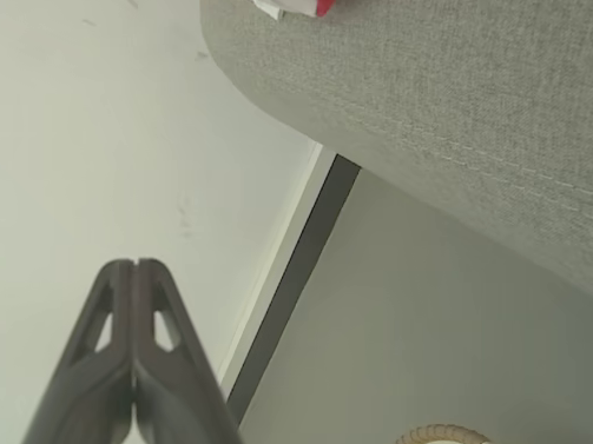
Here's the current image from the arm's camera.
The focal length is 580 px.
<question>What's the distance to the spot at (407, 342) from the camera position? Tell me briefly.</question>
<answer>Depth: 26.3 inches.</answer>
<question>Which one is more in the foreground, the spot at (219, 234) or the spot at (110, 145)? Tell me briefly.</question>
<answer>I'd say the spot at (110, 145).</answer>
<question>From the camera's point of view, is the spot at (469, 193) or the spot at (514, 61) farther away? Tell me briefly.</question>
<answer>The spot at (469, 193) is further.</answer>
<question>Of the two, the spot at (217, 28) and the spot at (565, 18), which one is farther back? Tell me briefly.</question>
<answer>The farther one is the spot at (217, 28).</answer>
